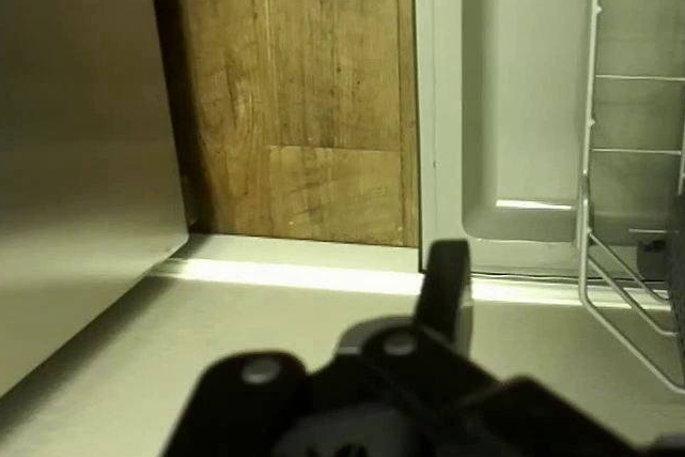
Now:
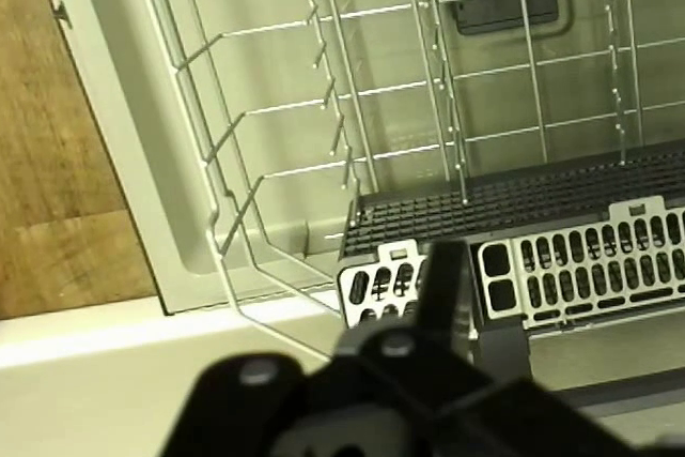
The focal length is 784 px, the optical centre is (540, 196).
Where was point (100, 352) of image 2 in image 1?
[329, 292]
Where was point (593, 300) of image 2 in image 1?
out of view
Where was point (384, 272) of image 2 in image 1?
out of view
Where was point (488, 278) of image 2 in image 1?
out of view
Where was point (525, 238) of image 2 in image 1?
out of view
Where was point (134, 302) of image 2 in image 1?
[361, 247]
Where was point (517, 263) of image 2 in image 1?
out of view
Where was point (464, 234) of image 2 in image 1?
out of view
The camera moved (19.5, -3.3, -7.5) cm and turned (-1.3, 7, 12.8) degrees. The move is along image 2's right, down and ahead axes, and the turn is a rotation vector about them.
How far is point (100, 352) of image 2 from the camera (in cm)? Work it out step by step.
In image 1: (329, 292)
Lens distortion: small
Corrected for the turn = (329, 292) rotated by (1.3, -7, -12.8) degrees = (250, 334)
Shift in x = 250 - 100 = 150 px
Pixels from centre = 250 - 540 = -290 px
Depth = (focal length * move right - pixels from centre * move ahead) / shift = (784 * 19.5 - (-290) * (-7.5)) / 150 = (15288 - 2175) / 150 = 13113 / 150 = 87.4 cm
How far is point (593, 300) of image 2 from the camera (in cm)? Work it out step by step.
In image 1: out of view, so can't triangulate
Depth: about 58.5 cm
